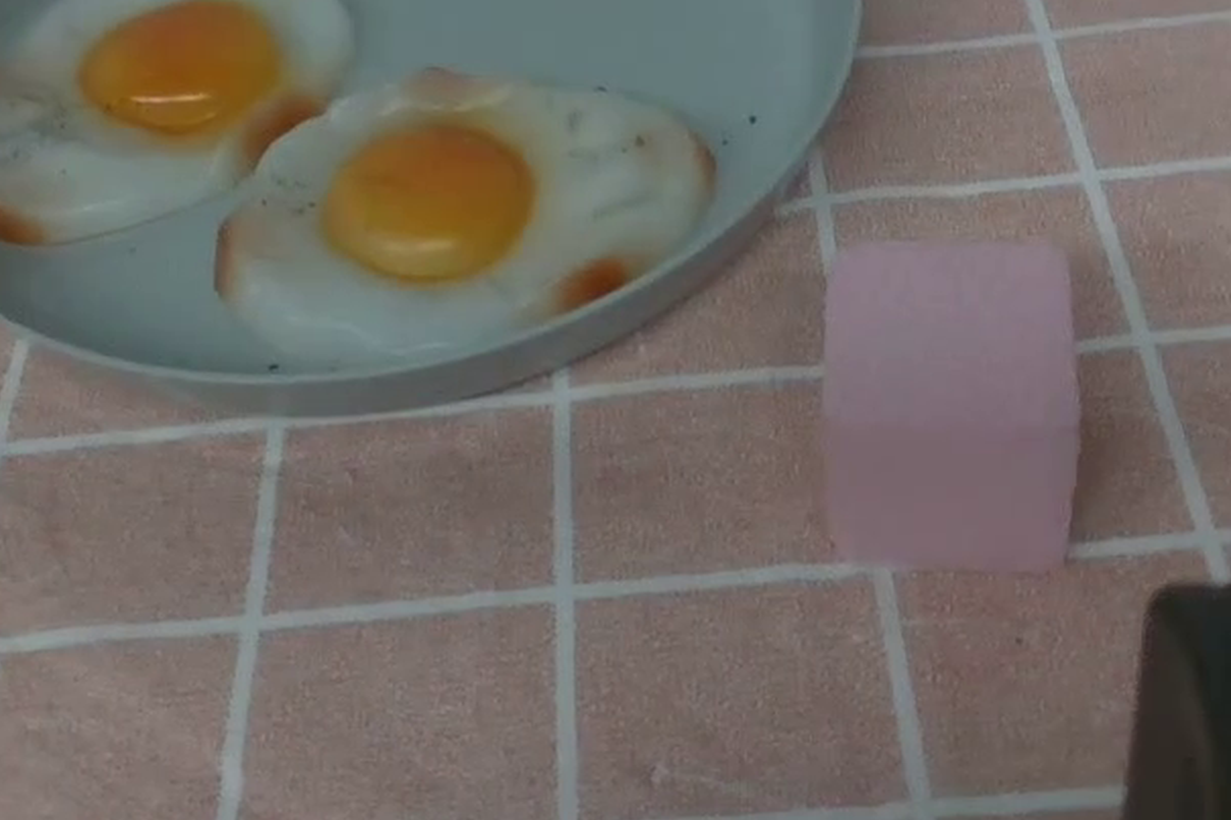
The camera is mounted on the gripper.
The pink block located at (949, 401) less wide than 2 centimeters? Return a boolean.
False
